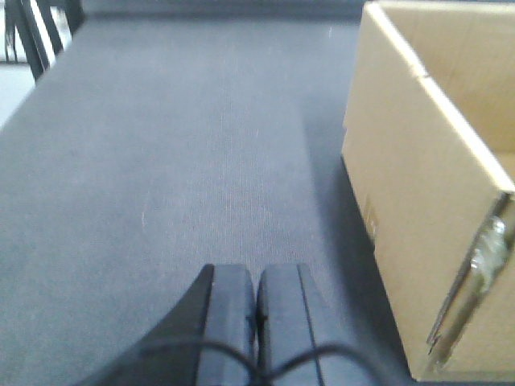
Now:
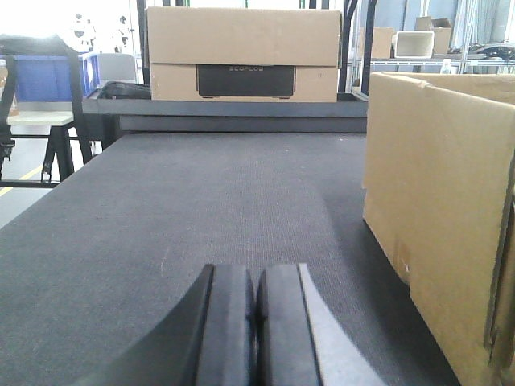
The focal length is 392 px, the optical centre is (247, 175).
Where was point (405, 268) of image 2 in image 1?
[373, 228]
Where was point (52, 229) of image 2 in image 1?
[27, 168]
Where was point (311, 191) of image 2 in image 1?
[292, 114]
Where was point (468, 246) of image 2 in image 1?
[429, 263]
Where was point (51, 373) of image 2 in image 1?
[50, 345]
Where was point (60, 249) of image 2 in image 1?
[39, 196]
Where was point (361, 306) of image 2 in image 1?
[328, 266]
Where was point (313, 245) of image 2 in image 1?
[290, 190]
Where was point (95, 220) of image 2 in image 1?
[70, 156]
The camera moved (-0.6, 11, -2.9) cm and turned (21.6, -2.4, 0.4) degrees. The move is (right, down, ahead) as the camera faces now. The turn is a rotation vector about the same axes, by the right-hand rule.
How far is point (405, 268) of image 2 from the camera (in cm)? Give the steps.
Match in image 1: (373, 228)
Lens distortion: small
Without the rotation = (373, 228) rotated by (-21.6, 2.4, -0.4) degrees = (411, 396)
Shift in y = 396 - 268 = 128 px
Pixels from centre = 396 - 175 = 221 px
Depth = (focal length · move down - pixels from centre · move ahead) / shift = (392 · 11 - 221 · (-2.9)) / 128 = (4312 - (-640.9)) / 128 = 4952.9 / 128 = 38.7 cm
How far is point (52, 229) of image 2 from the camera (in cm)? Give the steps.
Match in image 1: (27, 168)
Lens distortion: small
Without the rotation = (27, 168) rotated by (-21.6, 2.4, -0.4) degrees = (35, 322)
Shift in y = 322 - 229 = 93 px
Pixels from centre = 322 - 175 = 147 px
Depth = (focal length · move down - pixels from centre · move ahead) / shift = (392 · 11 - 147 · (-2.9)) / 93 = (4312 - (-426.3)) / 93 = 4738.3 / 93 = 50.9 cm
